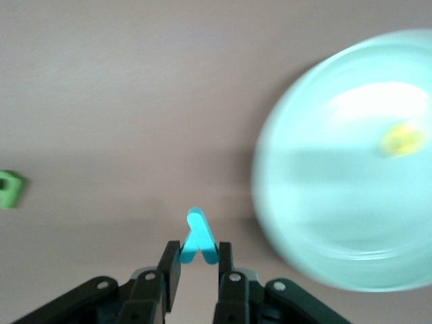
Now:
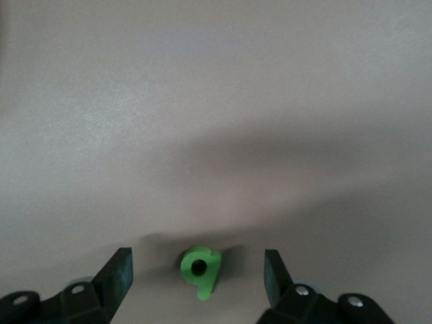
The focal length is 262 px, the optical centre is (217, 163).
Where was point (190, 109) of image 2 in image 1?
[11, 64]
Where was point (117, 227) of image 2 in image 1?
out of view
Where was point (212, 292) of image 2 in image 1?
[13, 206]
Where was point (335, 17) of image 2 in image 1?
[129, 20]
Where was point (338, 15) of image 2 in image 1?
[131, 19]
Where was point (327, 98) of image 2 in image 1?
[115, 80]
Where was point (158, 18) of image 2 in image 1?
out of view
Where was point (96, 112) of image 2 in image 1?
out of view
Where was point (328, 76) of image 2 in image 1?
[118, 64]
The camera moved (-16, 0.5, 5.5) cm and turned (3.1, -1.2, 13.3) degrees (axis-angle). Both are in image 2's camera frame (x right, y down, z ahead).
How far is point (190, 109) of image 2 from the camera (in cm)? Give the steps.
Same point in image 1: (11, 64)
Lens distortion: small
Without the rotation = (11, 64) rotated by (-3.1, 1.2, -13.3) degrees = (7, 129)
Disparity in x = 7 − 190 = -183 px
Pixels from centre = 7 − 217 = -210 px
Depth = (focal length × move right − pixels from centre × move ahead) / disparity = (262 × (-16) − (-210) × 5.5) / (-183) = (-4192 − (-1155)) / (-183) = -3037 / (-183) = 16.6 cm
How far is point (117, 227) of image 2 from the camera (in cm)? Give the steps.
Same point in image 1: out of view, so can't triangulate
Depth ≈ 17.3 cm
